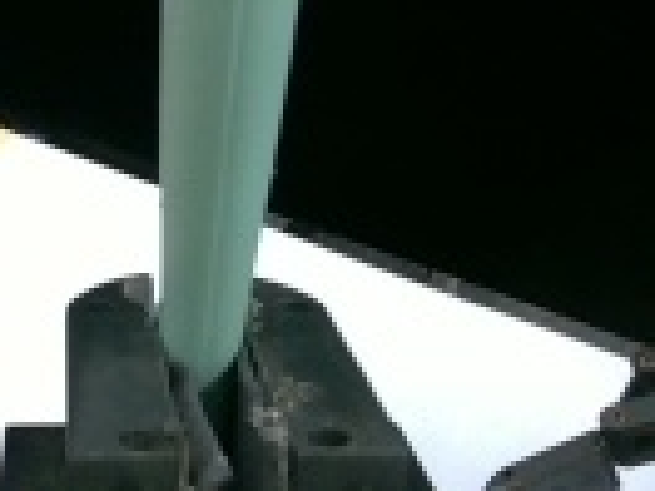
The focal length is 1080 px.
<question>Who is nearer to the camera, point (181, 468) or point (17, 319)?</question>
<answer>Between point (181, 468) and point (17, 319), the one more in the foreground is point (181, 468).</answer>
<question>Who is nearer to the camera, point (394, 324) or point (47, 22)?</question>
<answer>Between point (394, 324) and point (47, 22), the one more in the foreground is point (394, 324).</answer>
<question>Who is nearer to the camera, point (2, 190) or point (37, 76)?</question>
<answer>Between point (2, 190) and point (37, 76), the one more in the foreground is point (2, 190).</answer>
<question>Quick one: depth of point (344, 86)? Roughly is fine.</question>
<answer>In camera coordinates, point (344, 86) has a depth of 51 in.</answer>
<question>Could you tell me how far apart point (344, 86) and point (2, 190) really are? Roughly is fine.</question>
<answer>The actual distance between point (344, 86) and point (2, 190) is close to 30 in.</answer>
<question>Point (47, 22) is how far from point (17, 319)? Roughly is fine.</question>
<answer>The 3D distance between point (17, 319) and point (47, 22) comes to 37 in.</answer>
